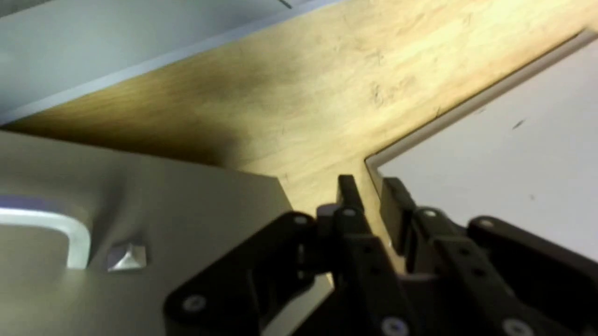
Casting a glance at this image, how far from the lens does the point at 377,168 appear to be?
0.569m

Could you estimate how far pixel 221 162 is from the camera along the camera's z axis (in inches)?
19.06

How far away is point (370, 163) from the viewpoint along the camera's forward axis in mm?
576

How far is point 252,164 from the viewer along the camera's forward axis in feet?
1.656

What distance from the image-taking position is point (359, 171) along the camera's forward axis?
1.940ft
